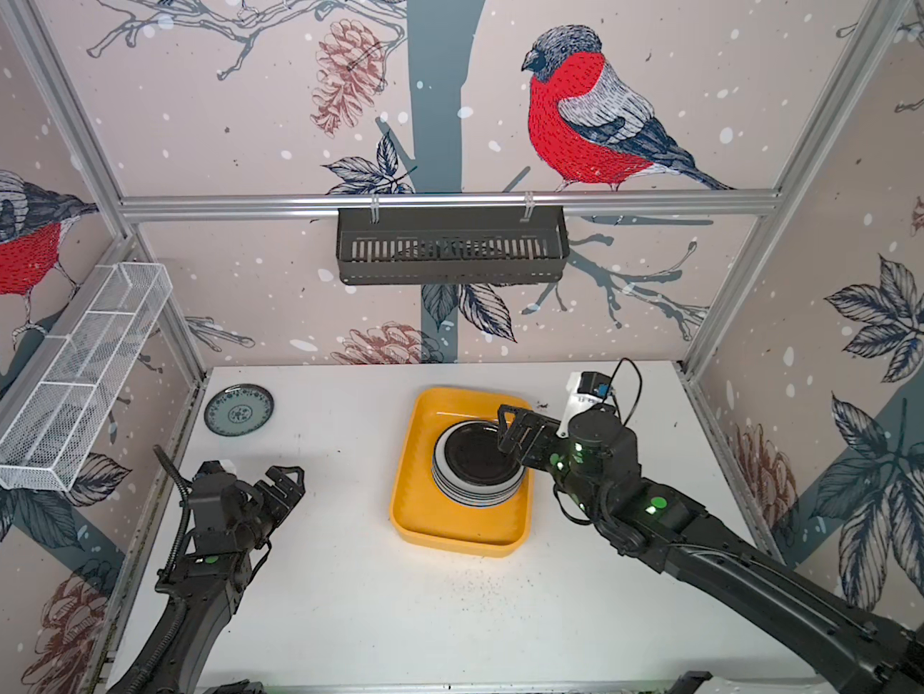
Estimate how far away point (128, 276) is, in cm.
93.3
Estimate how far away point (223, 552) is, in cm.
66.3
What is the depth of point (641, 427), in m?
1.12
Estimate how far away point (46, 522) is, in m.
0.79
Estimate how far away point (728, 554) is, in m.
0.50
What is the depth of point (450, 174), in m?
0.94
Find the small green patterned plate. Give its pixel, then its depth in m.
(240, 409), 1.150 m
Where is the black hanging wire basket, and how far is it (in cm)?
(375, 245), 95.3 cm
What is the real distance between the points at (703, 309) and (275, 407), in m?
0.97
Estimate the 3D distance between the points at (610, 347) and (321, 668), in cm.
92.1
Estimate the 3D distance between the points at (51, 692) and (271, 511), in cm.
43.4
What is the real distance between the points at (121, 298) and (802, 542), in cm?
127.7
